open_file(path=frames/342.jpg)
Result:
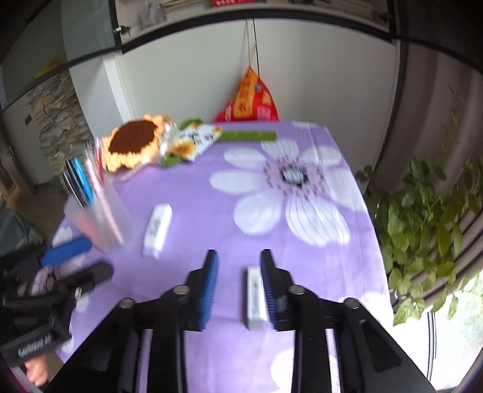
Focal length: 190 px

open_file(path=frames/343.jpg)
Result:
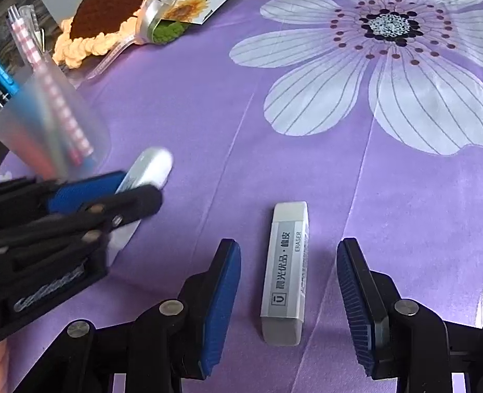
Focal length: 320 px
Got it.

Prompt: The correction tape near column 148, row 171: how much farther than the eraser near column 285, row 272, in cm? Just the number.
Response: 5.6

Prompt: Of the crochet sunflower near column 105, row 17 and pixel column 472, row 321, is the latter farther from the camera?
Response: nope

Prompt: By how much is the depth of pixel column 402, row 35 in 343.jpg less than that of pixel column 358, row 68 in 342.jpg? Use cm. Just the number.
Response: 21.3

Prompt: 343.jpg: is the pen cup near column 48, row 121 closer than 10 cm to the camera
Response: nope

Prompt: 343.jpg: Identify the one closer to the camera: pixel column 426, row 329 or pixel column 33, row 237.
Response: pixel column 426, row 329

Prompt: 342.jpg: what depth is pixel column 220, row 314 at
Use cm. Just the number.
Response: 16.2

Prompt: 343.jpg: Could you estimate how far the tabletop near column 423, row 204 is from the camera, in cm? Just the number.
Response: 12.9

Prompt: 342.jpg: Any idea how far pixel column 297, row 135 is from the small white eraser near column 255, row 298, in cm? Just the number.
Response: 34.3

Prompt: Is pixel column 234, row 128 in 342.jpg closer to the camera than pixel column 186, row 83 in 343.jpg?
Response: nope

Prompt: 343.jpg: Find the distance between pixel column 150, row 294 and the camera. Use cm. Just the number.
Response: 16.3

